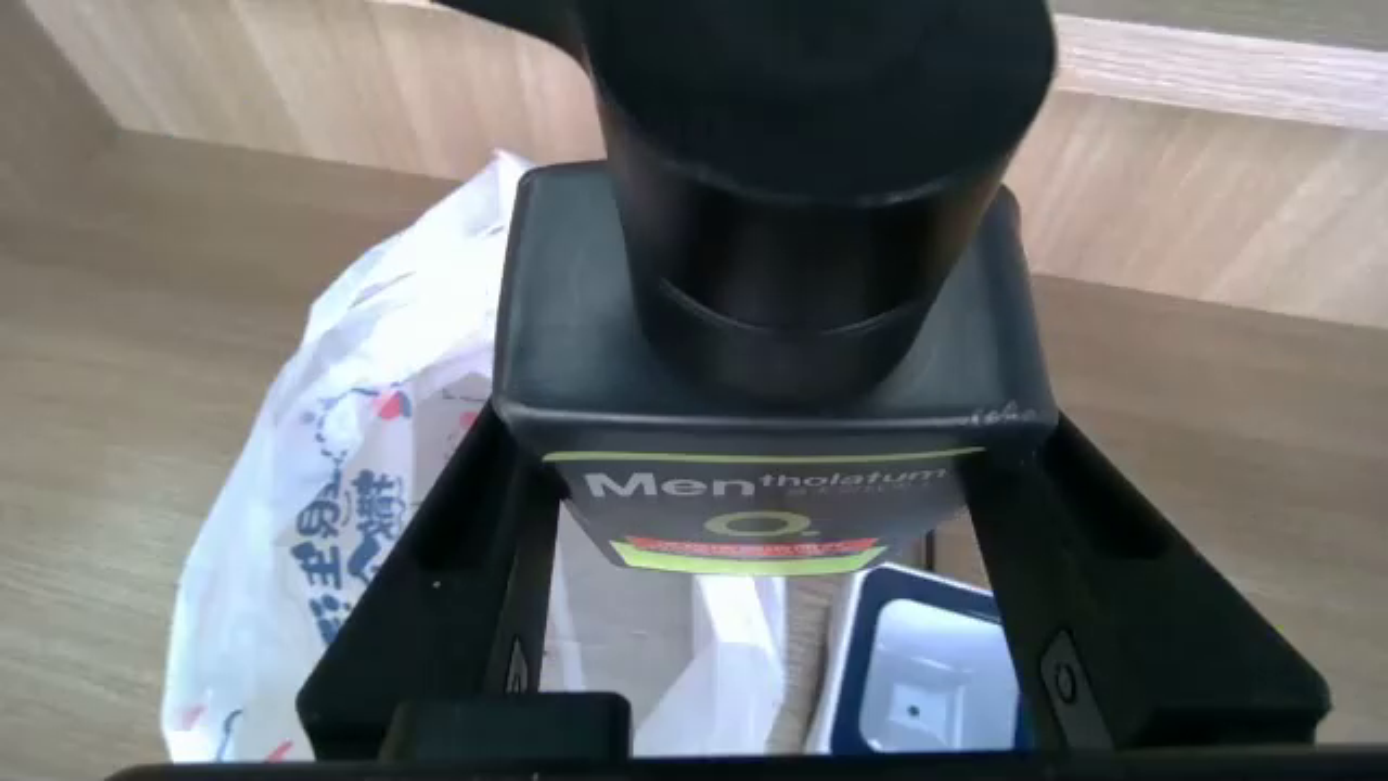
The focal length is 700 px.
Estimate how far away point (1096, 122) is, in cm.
35.9
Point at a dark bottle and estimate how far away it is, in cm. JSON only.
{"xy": [768, 350], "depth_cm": 6.6}
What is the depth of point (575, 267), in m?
0.085
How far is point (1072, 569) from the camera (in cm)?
7.9
